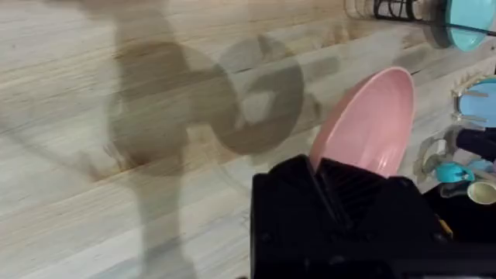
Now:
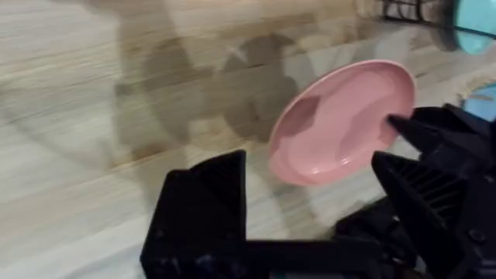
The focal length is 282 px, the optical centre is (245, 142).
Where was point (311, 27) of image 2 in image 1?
[300, 29]
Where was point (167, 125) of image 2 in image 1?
[154, 135]
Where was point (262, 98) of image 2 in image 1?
[252, 103]
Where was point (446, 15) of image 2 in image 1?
[438, 12]
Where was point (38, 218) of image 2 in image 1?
[21, 236]
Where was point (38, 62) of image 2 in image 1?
[14, 74]
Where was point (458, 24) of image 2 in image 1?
[450, 21]
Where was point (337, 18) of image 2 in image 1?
[327, 18]
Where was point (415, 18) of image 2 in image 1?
[407, 16]
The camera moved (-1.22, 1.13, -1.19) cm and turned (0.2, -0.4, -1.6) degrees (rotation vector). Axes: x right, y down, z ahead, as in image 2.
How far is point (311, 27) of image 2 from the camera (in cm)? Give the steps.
Same point in image 1: (300, 29)
Lens distortion: small
Corrected for the turn = (300, 29) rotated by (-0.2, 0.4, 1.6) degrees = (305, 32)
Parallax in x = 305 - 311 = -6 px, too small to triangulate
Depth ≈ 46.9 cm
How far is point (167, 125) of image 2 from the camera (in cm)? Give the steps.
Same point in image 1: (154, 135)
Lens distortion: small
Corrected for the turn = (154, 135) rotated by (-0.2, 0.4, 1.6) degrees = (156, 133)
Parallax in x = 156 - 167 = -11 px
Pixels from centre = 156 - 245 = -89 px
Depth = (focal length · move right - pixels from centre · move ahead) / parallax = (282 · (-1.22) - (-89) · (-1.19)) / (-11) = (-344.04 - 105.91) / (-11) = -449.95 / (-11) = 40.9 cm
